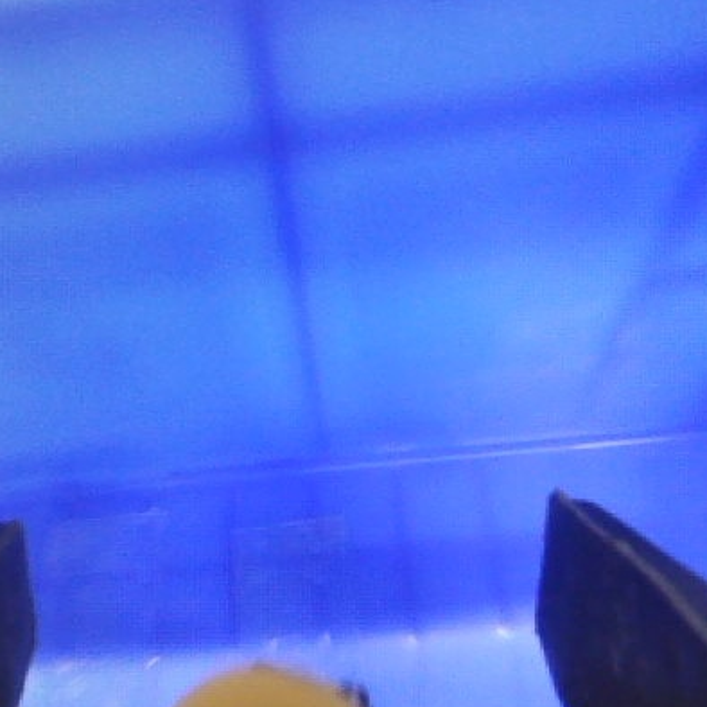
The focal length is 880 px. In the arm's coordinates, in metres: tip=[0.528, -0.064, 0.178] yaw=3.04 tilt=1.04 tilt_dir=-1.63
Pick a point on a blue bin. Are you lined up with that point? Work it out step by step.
Blue bin: at (246, 264)
Where the gripper would land, going straight down: (307, 674)
Offset right in the picture ≈ -0.008 m
Offset up in the picture ≈ 0.065 m
Picture right, in the arm's axes = (cos(yaw), sin(yaw)) = (cos(3.04), sin(3.04)) = (-0.995, 0.101)
Picture up, in the arm's axes = (-sin(yaw), cos(yaw)) = (-0.101, -0.995)
Move = offset right * picture right + offset up * picture up = -0.008 * (-0.995, 0.101) + 0.065 * (-0.101, -0.995) = (0.001, -0.065) m
Goal = tip + move = (0.528, -0.064) + (0.001, -0.065) = (0.529, -0.129) m
Distance to move = sqrt(0.001^2 + (-0.065)^2) = 0.065 m
Lined up (within 0.02 m)? 0.065 >= 0.02, so no
